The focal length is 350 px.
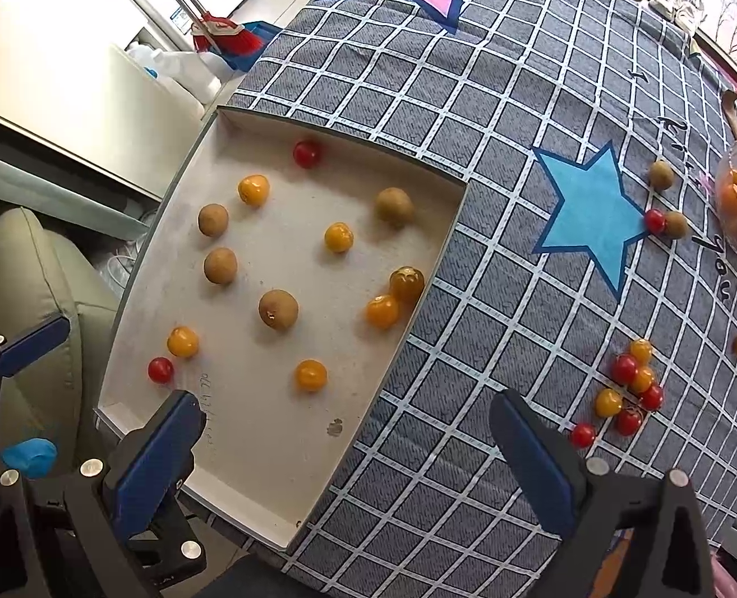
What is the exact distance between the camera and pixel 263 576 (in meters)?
0.222

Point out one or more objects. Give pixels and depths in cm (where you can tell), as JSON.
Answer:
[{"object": "red tomato", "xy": [654, 221]}, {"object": "shallow beige tray", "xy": [262, 490], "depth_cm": 23.7}]

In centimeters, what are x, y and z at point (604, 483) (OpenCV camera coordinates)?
(5.7, 4.3, 5.9)

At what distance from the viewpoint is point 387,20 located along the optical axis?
0.857 ft

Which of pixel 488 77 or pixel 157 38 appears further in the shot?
pixel 157 38

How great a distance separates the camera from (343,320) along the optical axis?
240 mm

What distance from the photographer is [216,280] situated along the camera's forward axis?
9.11 inches

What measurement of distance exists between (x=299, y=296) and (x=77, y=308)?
0.480 m

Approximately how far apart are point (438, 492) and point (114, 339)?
28.7 cm

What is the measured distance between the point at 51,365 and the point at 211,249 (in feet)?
1.323

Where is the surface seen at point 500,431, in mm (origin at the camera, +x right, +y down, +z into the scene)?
(41, 41, 96)

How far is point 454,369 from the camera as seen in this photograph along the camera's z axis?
0.761ft

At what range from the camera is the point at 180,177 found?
0.759 feet

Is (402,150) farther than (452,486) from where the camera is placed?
Yes

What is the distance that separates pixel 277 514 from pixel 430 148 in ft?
1.036

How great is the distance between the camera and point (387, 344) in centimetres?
23.5

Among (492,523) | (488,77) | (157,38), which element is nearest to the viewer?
(492,523)

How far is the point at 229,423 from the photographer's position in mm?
242
